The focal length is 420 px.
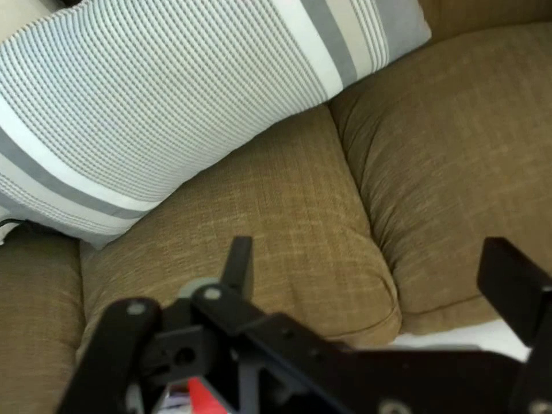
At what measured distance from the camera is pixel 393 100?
79.0cm

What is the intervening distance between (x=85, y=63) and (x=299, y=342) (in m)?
0.467

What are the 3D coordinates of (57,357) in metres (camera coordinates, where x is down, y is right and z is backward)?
(0.249, -0.360, -0.704)

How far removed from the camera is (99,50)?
0.456 meters

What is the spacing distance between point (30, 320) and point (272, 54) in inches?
23.03

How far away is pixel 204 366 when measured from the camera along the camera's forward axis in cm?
11.6

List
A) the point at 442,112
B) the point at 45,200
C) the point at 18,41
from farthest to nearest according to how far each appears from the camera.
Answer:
the point at 442,112
the point at 45,200
the point at 18,41

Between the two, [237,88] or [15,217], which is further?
[15,217]

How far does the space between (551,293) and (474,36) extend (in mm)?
860

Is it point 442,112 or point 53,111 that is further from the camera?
point 442,112

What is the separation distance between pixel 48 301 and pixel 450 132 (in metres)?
0.746

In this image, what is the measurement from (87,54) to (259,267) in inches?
14.56

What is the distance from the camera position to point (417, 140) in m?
0.733

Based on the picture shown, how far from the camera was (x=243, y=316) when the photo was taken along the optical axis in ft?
0.339

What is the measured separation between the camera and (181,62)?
475mm

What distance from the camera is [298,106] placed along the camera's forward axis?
1.994 ft

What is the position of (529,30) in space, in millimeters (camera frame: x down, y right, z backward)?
(-350, 501, -826)

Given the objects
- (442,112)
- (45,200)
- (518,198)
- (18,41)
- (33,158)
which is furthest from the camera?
(442,112)

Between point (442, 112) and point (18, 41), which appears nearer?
point (18, 41)

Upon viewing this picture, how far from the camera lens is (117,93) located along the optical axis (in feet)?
1.584

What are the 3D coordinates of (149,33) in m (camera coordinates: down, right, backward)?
(-0.185, -0.134, -0.452)

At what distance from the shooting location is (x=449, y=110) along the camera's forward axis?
29.15 inches

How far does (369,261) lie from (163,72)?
0.414 metres
